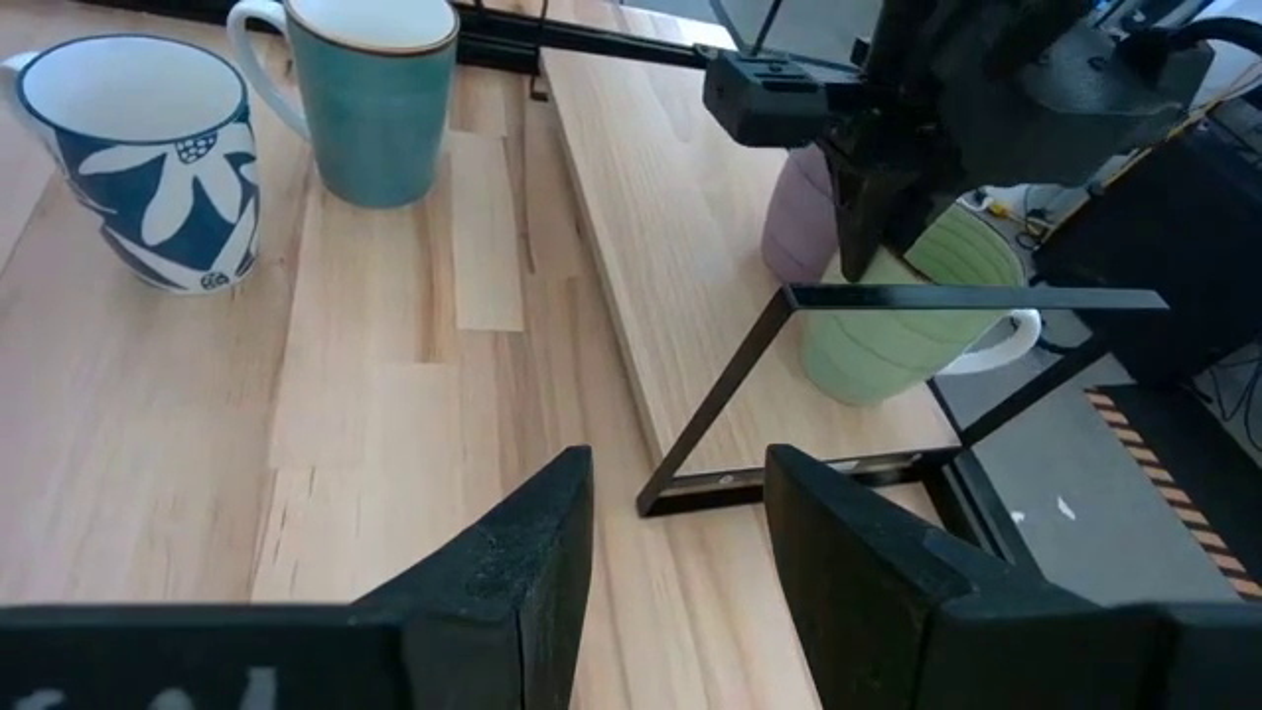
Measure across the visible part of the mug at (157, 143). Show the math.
Real size: about 9.3 cm
Opposite edges: (79, 202), (241, 80)
Size in pixels = sqrt((241 - 79)^2 + (202 - 80)^2) = 203 px
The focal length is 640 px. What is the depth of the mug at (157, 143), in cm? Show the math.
Distance = focal length * real size / size in pixels = 640 * 9.3 / 203 = 29.3 cm
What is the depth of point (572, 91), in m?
0.51
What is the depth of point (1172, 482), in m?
1.79
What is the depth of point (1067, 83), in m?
0.21
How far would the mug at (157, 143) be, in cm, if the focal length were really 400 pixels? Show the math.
Distance = focal length * real size / size in pixels = 400 * 9.3 / 203 = 18.3 cm
